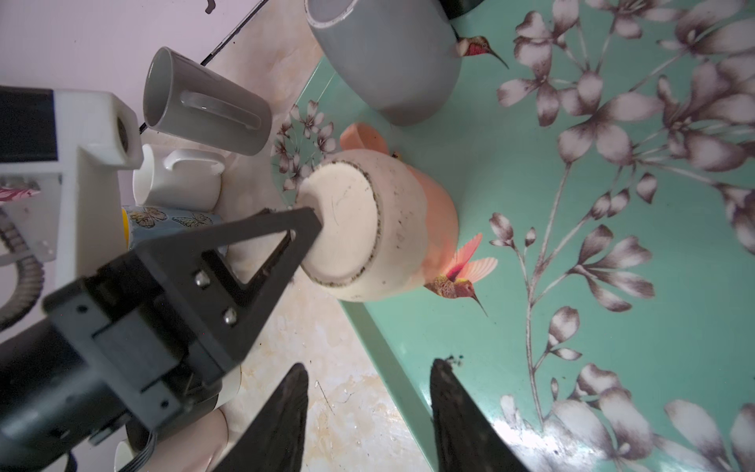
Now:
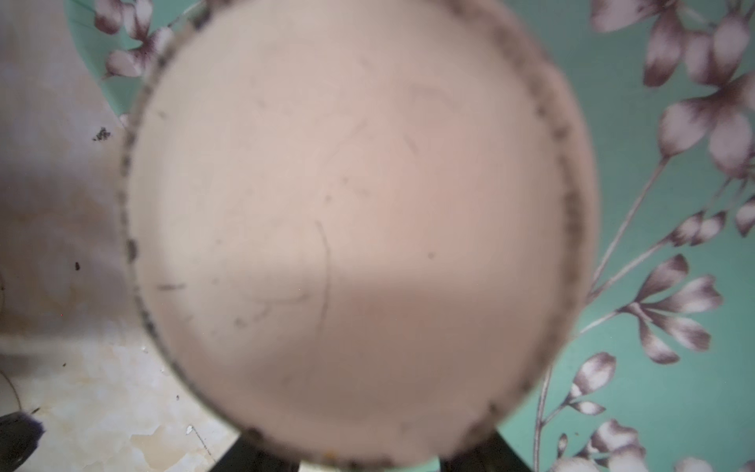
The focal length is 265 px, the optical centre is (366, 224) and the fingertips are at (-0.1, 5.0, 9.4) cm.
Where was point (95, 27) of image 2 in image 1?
[279, 172]
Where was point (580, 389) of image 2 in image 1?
[556, 338]
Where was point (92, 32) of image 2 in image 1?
[278, 174]
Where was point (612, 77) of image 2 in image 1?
[520, 127]
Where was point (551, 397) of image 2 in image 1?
[535, 346]
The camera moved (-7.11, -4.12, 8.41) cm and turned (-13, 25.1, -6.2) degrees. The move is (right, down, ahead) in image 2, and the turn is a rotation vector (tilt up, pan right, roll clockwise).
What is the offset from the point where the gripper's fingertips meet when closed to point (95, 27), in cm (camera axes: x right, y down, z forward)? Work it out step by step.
In image 1: (279, 172)
Lens distortion: small, but non-square pixels can throw off triangulation
Depth by eye ≈ 13.8 cm
Right of the camera ≈ -14.2 cm
Down from the camera ≈ -9.6 cm
Offset = (right, down, depth) - fingertips = (-14.2, -9.6, 13.8) - (-0.1, 5.0, 9.4) = (-14.1, -14.6, 4.4) cm
Between the fingers? no
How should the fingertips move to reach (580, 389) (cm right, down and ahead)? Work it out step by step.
In image 1: (556, 338)
Lens distortion: small
Corrected for the turn = (556, 338) rotated by (13, -25.1, 6.2) degrees = (402, 269)
Parallax in x = 402 - 580 = -178 px
Pixels from centre = 402 - 366 = 36 px
Depth = (focal length × move right - pixels from centre × move ahead) / parallax = (265 × (-7.11) - 36 × 8.41) / (-178) = (-1884.15 - 302.76) / (-178) = -2186.91 / (-178) = 12.3 cm
Right of the camera ≈ 10.0 cm
Down from the camera ≈ 7.3 cm
Offset = (right, down, depth) - fingertips = (10.0, 7.3, 12.3) - (-0.1, 5.0, 9.4) = (10.1, 2.3, 2.9) cm
Between the fingers? no
